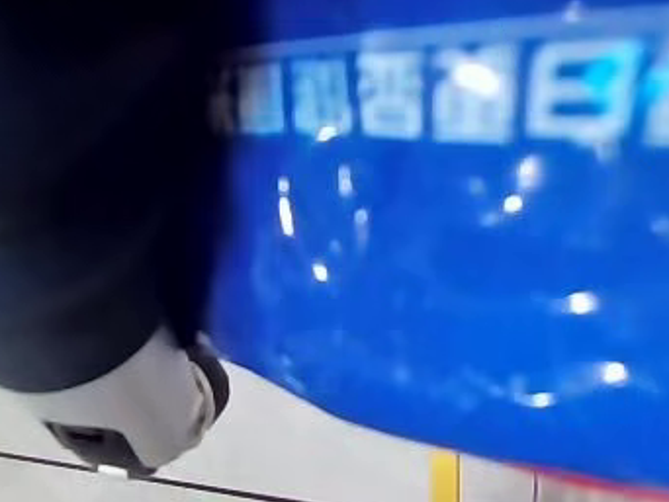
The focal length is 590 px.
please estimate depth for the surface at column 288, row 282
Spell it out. seven centimetres
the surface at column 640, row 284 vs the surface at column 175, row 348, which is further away the surface at column 175, row 348
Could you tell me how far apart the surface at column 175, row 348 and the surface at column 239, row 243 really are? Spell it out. two centimetres
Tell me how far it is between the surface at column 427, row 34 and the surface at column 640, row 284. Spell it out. three centimetres
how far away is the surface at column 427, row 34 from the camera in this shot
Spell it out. six centimetres
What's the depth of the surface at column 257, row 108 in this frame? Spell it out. six centimetres
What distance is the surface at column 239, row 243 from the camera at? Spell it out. seven centimetres
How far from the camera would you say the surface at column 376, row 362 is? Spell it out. six centimetres
